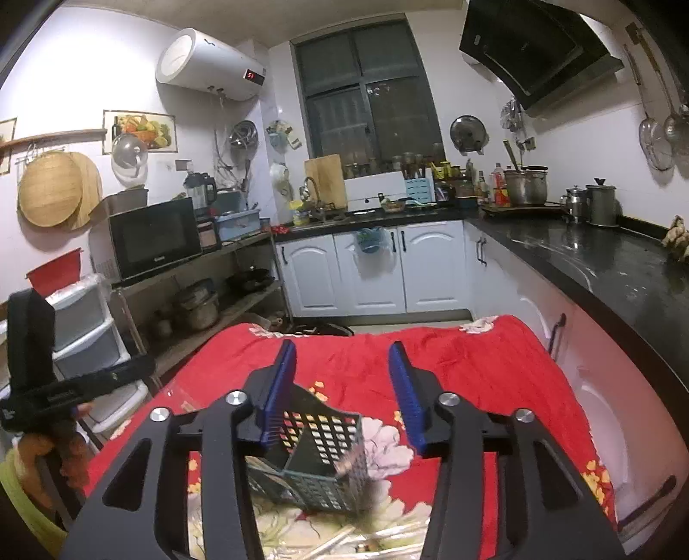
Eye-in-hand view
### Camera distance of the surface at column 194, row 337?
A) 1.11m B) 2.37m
A

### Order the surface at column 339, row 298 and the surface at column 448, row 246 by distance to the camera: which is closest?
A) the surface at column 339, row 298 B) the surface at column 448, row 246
B

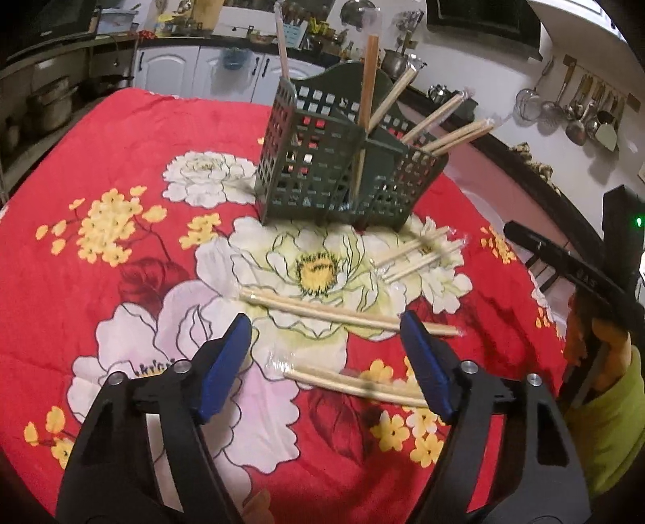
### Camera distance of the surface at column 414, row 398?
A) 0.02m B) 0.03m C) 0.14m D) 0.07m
C

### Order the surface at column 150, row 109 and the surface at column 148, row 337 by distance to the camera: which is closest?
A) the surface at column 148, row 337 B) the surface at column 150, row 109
A

